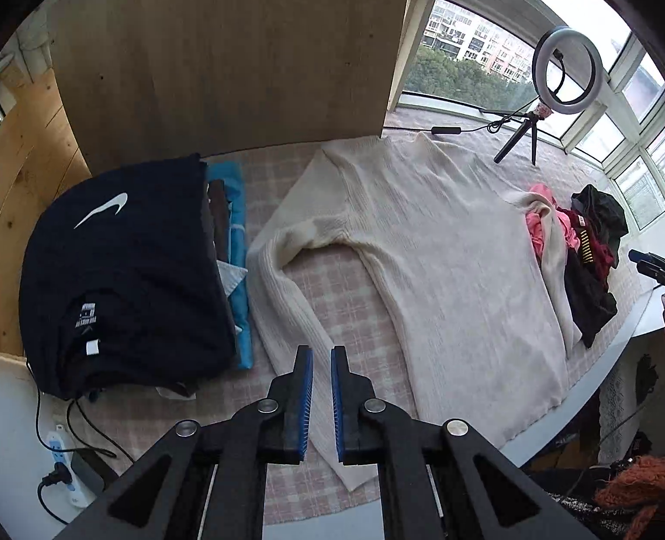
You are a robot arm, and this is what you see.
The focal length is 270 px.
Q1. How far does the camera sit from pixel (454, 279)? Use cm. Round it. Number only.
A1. 35

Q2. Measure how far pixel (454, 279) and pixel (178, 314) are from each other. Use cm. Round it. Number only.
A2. 34

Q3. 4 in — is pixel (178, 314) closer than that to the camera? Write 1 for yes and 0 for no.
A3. 0

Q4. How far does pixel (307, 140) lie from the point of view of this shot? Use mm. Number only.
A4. 470

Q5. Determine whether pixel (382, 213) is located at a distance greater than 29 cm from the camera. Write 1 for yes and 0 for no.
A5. 1

